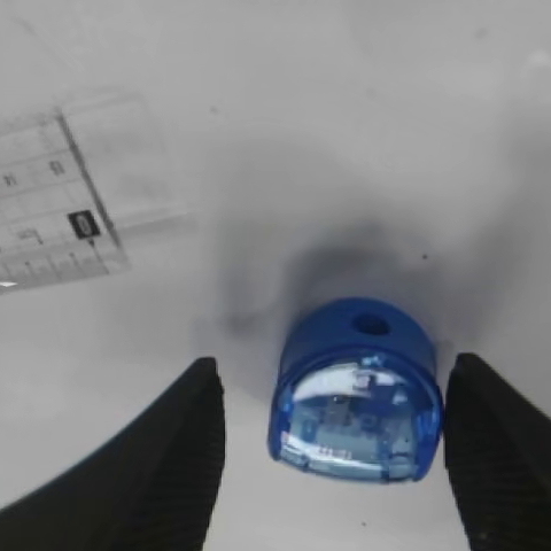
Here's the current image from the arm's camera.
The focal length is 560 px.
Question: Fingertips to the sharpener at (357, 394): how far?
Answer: 0.4in

